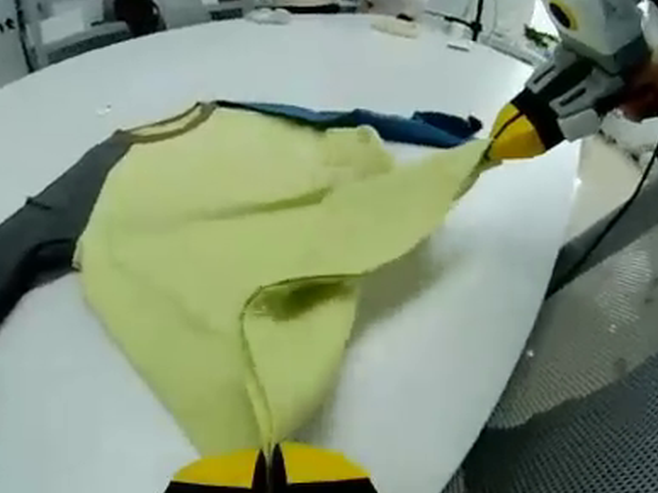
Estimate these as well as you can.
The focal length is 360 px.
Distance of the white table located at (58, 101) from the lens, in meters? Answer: It's 0.480 meters away.
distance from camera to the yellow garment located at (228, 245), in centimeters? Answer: 25.7 centimeters, roughly.
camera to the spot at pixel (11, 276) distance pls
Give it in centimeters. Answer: Maybe 19.4 centimeters.
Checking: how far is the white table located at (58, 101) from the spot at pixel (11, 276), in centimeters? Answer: approx 47.4 centimeters
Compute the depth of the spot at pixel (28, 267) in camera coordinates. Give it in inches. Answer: 8.1 inches or so.
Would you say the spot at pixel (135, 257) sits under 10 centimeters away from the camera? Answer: No.
